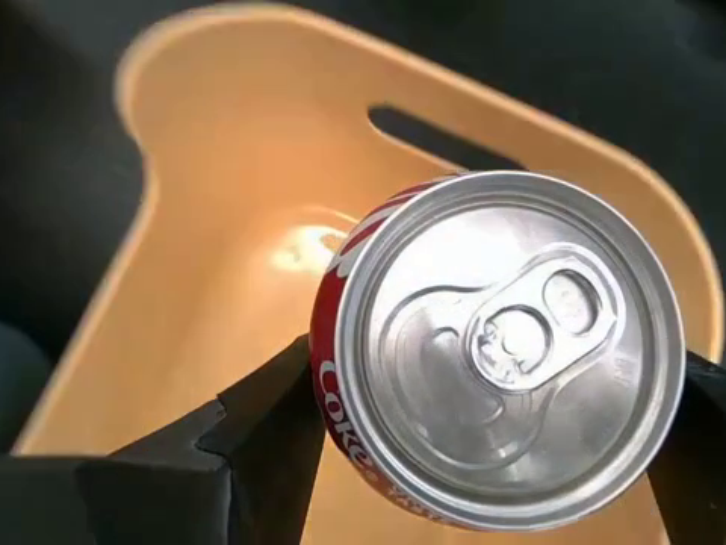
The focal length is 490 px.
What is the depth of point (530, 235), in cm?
8.0
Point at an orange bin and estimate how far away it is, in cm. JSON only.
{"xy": [251, 82], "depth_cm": 15.8}
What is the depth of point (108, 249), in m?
0.24
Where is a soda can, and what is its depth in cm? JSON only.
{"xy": [496, 333], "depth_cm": 7.5}
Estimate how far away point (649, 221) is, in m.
0.15
